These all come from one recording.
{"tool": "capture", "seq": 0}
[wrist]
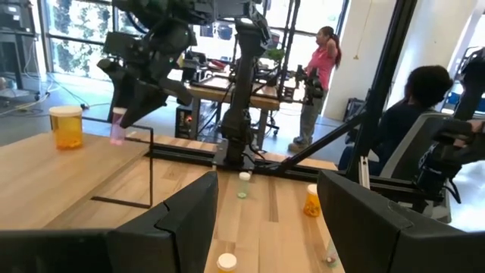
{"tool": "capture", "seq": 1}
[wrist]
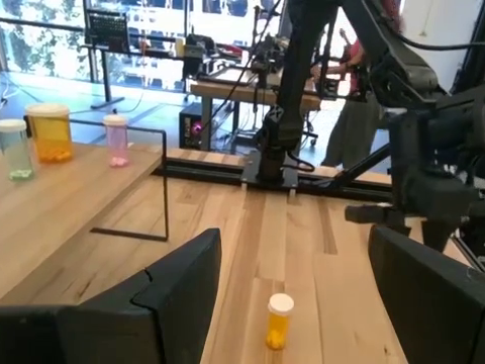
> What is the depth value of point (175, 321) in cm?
6.8
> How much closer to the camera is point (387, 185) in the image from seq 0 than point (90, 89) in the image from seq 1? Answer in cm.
377.4
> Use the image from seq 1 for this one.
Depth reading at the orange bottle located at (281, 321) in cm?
34.7
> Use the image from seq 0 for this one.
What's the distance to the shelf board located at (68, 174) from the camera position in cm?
33.9
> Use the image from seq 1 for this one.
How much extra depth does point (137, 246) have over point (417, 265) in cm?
44.4
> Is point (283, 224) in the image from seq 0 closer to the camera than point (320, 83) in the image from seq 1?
Yes
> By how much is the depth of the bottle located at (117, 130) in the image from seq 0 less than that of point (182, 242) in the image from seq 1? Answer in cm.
11.9
